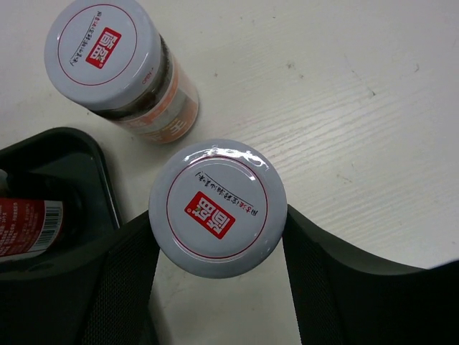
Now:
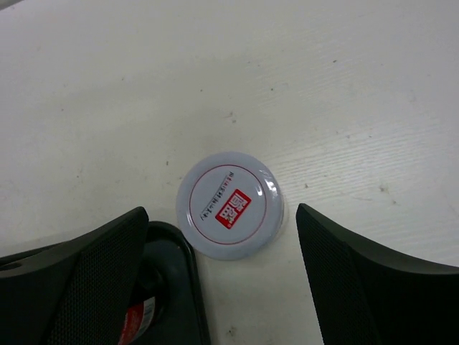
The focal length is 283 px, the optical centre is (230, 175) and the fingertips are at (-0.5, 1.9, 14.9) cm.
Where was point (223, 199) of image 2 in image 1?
[93, 40]
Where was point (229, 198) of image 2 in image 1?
[99, 38]
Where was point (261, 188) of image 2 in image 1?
[131, 21]
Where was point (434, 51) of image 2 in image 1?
out of view
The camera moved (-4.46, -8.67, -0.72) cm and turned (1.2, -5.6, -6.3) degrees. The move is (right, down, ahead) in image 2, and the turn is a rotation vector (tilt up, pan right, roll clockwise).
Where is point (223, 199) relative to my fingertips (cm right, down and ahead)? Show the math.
In image 1: (93, 40)
Lens distortion: small
Corrected for the turn = (93, 40) rotated by (-1.2, 5.6, 6.3) degrees = (141, 40)
Parallax in y = 40 - 199 = -159 px
Pixels from centre = 40 - 175 = -135 px
Depth = (focal length · move down - pixels from centre · move ahead) / parallax = (283 · (-8.67) - (-135) · (-0.72)) / (-159) = (-2453.61 - 97.2) / (-159) = -2550.81 / (-159) = 16.0 cm
Right of the camera = (x - centre x) · depth / focal length = (223 - 230) · 16.0 / 283 = -0.4 cm
Down from the camera = (y - centre y) · depth / focal length = (199 - 175) · 16.0 / 283 = 1.4 cm
Offset = (right, down, depth) - fingertips = (-0.4, 1.4, 16.0) - (-0.5, 1.9, 14.9) = (0.1, -0.5, 1.1) cm
Would closing now pinch that exact spot? maybe
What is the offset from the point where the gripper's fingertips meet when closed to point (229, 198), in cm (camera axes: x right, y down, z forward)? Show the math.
In image 1: (99, 38)
Lens distortion: small
Corrected for the turn = (99, 38) rotated by (-1.2, 5.6, 6.3) degrees = (147, 39)
Parallax in y = 39 - 198 = -159 px
Pixels from centre = 39 - 175 = -136 px
Depth = (focal length · move down - pixels from centre · move ahead) / parallax = (283 · (-8.67) - (-136) · (-0.72)) / (-159) = (-2453.61 - 97.92) / (-159) = -2551.53 / (-159) = 16.0 cm
Right of the camera = (x - centre x) · depth / focal length = (229 - 230) · 16.0 / 283 = -0.1 cm
Down from the camera = (y - centre y) · depth / focal length = (198 - 175) · 16.0 / 283 = 1.3 cm
Offset = (right, down, depth) - fingertips = (-0.1, 1.3, 16.0) - (-0.5, 1.9, 14.9) = (0.4, -0.6, 1.1) cm
Would closing now pinch that exact spot? maybe
